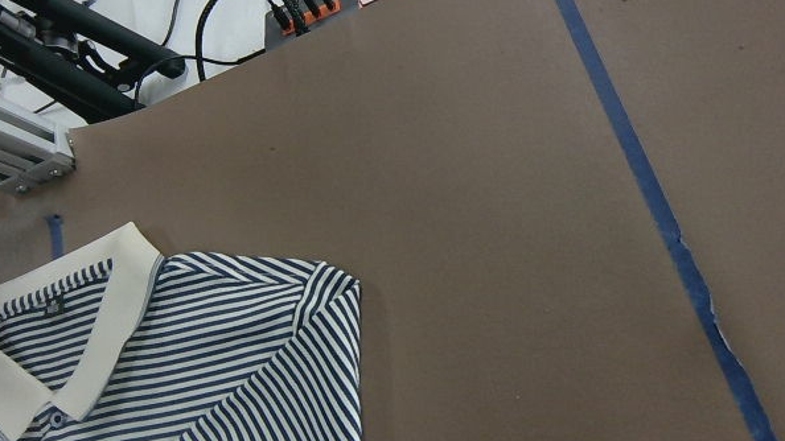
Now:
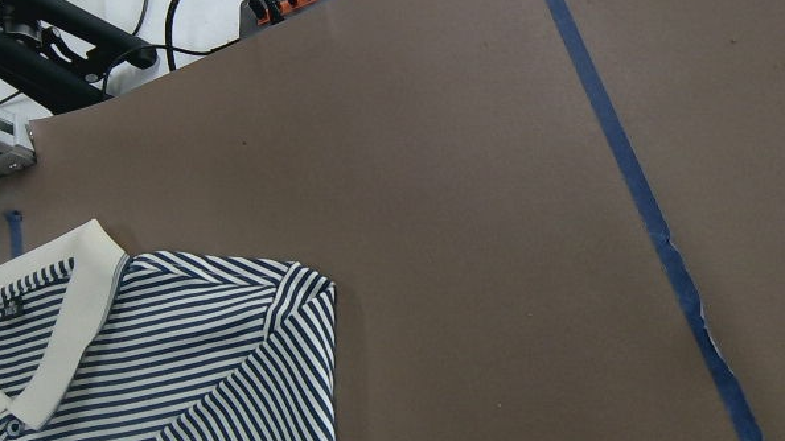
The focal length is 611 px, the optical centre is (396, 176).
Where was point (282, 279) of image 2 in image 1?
[309, 277]
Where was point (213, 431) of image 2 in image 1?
[245, 421]
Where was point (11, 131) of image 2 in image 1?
[52, 139]
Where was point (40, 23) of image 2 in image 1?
[76, 36]
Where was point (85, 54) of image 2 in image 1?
[117, 65]
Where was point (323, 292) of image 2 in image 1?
[348, 290]
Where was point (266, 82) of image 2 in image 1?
[292, 90]
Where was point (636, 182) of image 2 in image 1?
[648, 183]
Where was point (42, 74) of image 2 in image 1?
[78, 84]
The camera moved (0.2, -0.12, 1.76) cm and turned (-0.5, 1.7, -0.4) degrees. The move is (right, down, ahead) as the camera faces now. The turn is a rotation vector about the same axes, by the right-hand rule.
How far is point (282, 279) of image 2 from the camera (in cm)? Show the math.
Match in image 1: (309, 277)
Lens distortion: small
Without the rotation = (309, 277) rotated by (0.5, -1.7, 0.4) degrees = (290, 271)
Disparity in x = 290 - 282 = 8 px, too small to triangulate
Estimated depth ~ 35.8 cm
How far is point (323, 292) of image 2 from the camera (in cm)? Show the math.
Match in image 1: (348, 290)
Lens distortion: small
Without the rotation = (348, 290) rotated by (0.5, -1.7, 0.4) degrees = (329, 284)
Disparity in y = 284 - 292 = -8 px, too small to triangulate
Estimated depth ~ 35.0 cm
